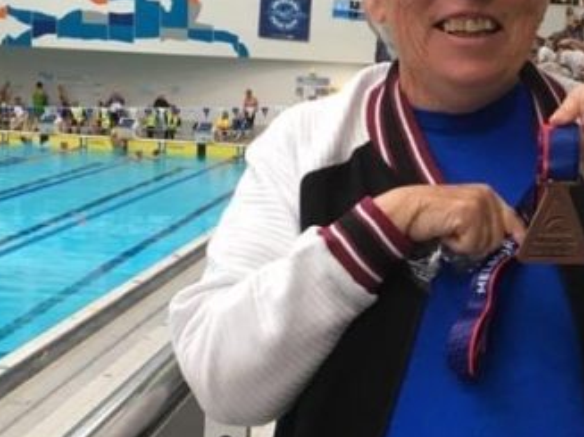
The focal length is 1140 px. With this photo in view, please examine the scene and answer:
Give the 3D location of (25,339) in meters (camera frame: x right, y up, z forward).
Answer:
(-1.66, -0.76, 7.36)

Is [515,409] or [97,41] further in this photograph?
[97,41]

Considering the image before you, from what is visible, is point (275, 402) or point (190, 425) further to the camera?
point (190, 425)

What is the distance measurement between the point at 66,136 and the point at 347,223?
58.8 feet

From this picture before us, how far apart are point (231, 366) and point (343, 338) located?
9 cm

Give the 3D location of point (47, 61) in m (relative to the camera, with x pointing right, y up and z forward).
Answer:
(-4.45, 2.88, 21.48)

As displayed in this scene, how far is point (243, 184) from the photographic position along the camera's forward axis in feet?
3.44

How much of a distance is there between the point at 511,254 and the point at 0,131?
1870cm

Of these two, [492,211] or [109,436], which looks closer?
[492,211]

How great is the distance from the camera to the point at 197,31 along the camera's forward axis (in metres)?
19.7

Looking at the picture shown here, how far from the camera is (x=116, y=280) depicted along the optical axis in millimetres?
9130

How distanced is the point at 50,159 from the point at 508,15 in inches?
635

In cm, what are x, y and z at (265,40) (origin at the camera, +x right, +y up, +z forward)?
(-44, 305, 1961)

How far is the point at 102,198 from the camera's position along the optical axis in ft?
43.4

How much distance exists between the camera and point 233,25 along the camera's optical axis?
19.6 metres

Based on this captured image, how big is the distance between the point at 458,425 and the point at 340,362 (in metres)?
0.11

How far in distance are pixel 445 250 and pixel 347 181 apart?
14 centimetres

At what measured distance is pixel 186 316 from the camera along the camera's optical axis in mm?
981

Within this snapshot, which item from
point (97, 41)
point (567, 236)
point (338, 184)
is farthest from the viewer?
point (97, 41)

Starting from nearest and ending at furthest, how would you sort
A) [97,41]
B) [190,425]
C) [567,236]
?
[567,236] < [190,425] < [97,41]

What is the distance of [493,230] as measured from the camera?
2.72 ft

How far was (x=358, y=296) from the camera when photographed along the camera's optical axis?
34.0 inches

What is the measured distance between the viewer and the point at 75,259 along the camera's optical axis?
985 cm
